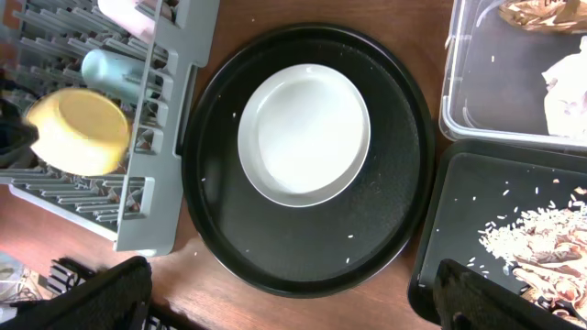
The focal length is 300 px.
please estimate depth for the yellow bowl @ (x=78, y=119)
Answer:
About 386 mm from the camera.
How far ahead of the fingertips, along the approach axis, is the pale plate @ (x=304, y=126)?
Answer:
The pale plate @ (x=304, y=126) is 320 mm ahead.
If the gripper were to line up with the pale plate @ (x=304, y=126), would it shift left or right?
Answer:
My answer: right.
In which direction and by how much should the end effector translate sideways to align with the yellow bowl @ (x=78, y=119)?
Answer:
Something like 280 mm left.
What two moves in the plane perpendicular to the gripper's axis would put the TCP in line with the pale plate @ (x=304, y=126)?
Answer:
Go 17 mm right and 52 mm down.
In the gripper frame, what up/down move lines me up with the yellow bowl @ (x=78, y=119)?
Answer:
Move the gripper 36 mm down.
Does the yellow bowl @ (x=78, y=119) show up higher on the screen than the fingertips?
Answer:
Yes.
